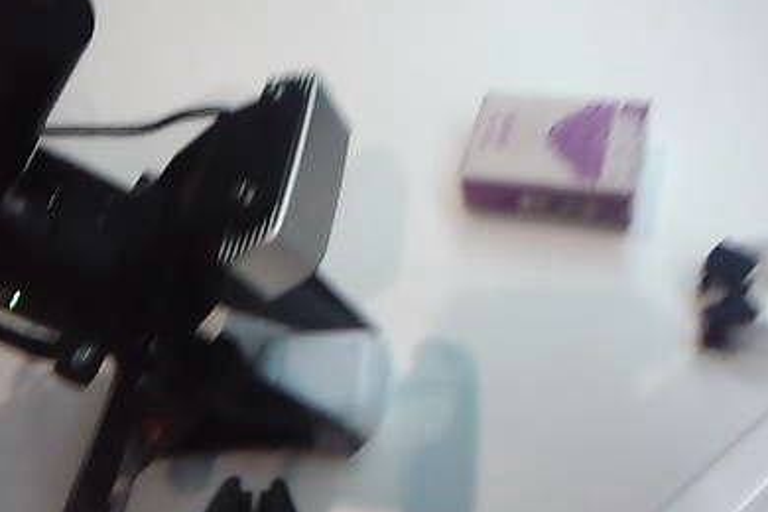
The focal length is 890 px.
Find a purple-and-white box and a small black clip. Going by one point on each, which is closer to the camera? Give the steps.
Purple-and-white box: at (556, 156), depth: about 39.0 cm
Small black clip: at (727, 284), depth: about 34.5 cm
Comparison: 34.5 < 39.0
Answer: small black clip
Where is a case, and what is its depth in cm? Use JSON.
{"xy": [337, 384], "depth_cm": 35.2}
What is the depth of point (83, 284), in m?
0.290
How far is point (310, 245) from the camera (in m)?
0.247
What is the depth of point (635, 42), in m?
0.465
